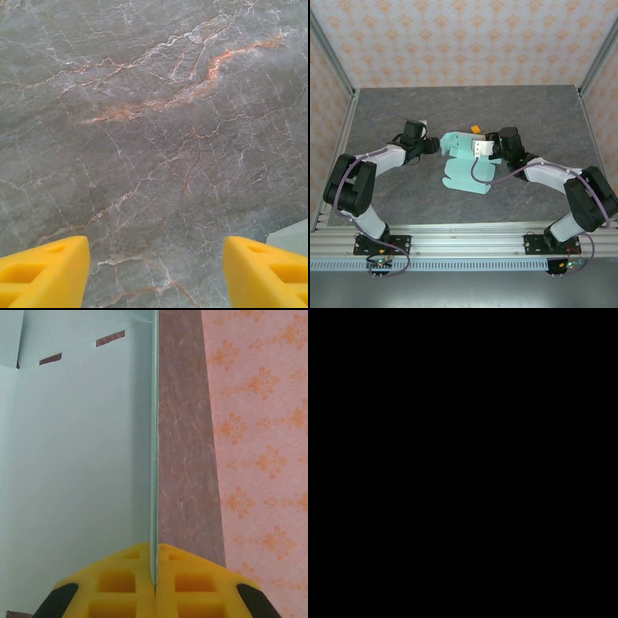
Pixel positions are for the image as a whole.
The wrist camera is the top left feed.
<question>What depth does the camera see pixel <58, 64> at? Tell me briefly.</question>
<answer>The depth of pixel <58, 64> is 15.0 cm.</answer>
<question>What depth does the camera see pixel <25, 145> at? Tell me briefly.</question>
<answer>The depth of pixel <25, 145> is 13.5 cm.</answer>
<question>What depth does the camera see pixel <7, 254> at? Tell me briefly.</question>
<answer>The depth of pixel <7, 254> is 12.3 cm.</answer>
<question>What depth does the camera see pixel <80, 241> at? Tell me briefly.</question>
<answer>The depth of pixel <80, 241> is 8.4 cm.</answer>
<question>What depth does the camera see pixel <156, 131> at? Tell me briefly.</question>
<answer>The depth of pixel <156, 131> is 15.8 cm.</answer>
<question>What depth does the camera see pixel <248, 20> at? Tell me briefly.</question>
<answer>The depth of pixel <248, 20> is 19.8 cm.</answer>
